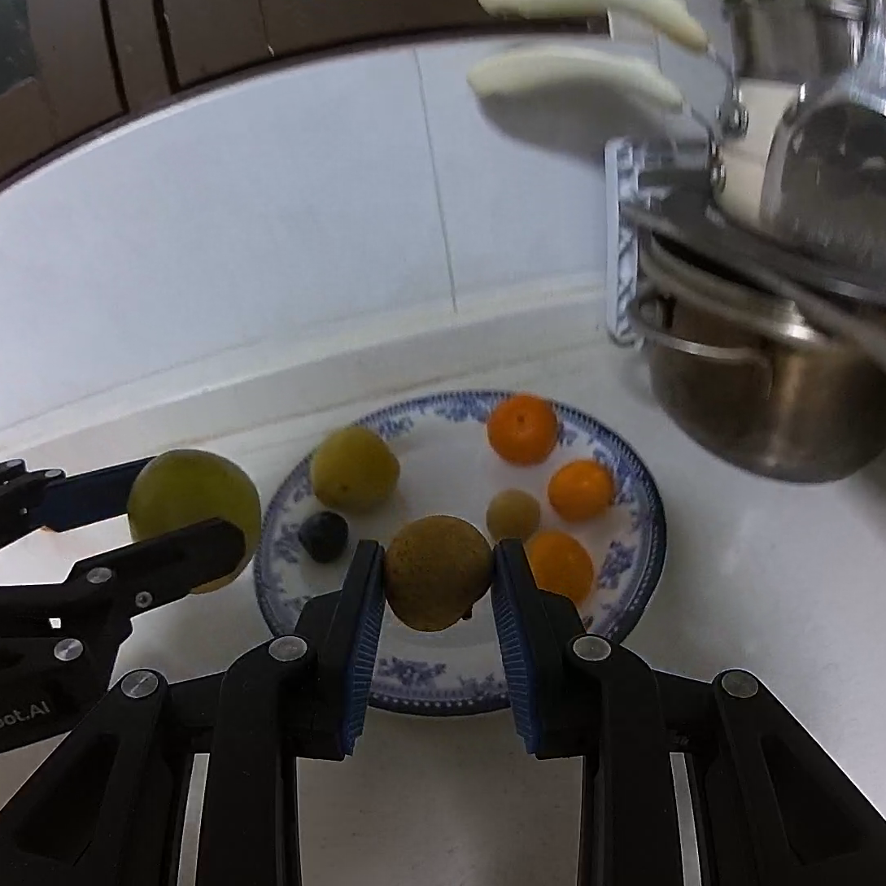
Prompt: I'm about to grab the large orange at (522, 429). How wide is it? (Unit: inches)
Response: 1.6 in

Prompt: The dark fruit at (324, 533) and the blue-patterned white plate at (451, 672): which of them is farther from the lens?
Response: The dark fruit

